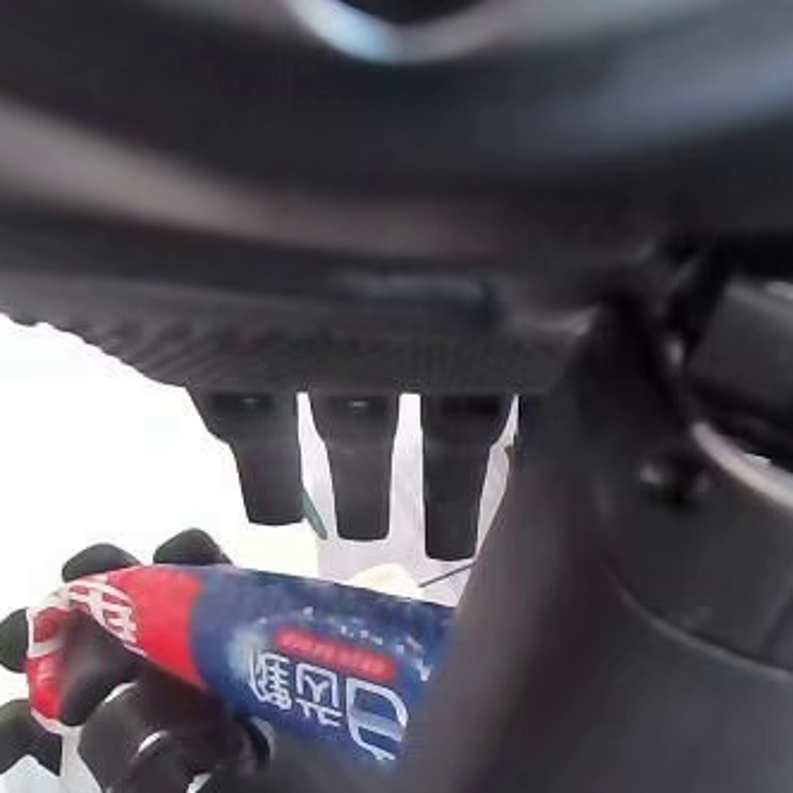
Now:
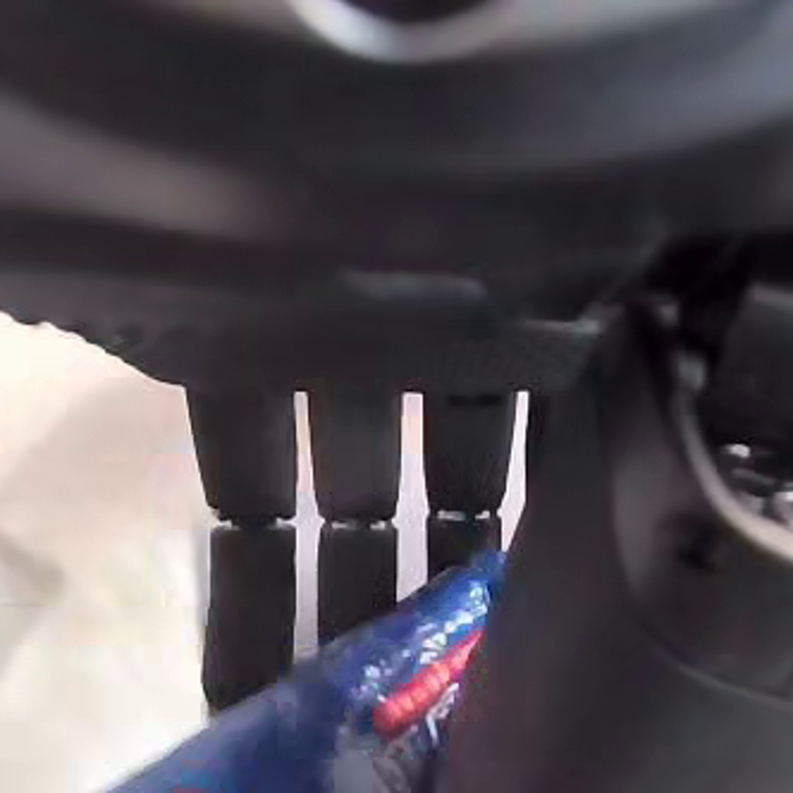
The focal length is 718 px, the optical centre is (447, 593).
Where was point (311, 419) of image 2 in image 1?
on the gripper
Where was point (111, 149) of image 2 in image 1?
on the gripper
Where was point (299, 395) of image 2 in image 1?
on the gripper
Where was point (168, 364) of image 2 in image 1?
on the gripper
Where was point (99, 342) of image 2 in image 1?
on the gripper
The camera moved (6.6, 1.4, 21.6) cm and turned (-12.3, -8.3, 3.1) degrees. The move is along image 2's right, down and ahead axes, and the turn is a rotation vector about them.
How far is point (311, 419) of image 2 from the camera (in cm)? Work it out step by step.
Same point in image 1: it moves with the camera, so can't triangulate
Depth by eye ≈ 5.9 cm
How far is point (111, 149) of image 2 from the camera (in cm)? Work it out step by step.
Same point in image 1: it moves with the camera, so can't triangulate
Depth by eye ≈ 4.0 cm
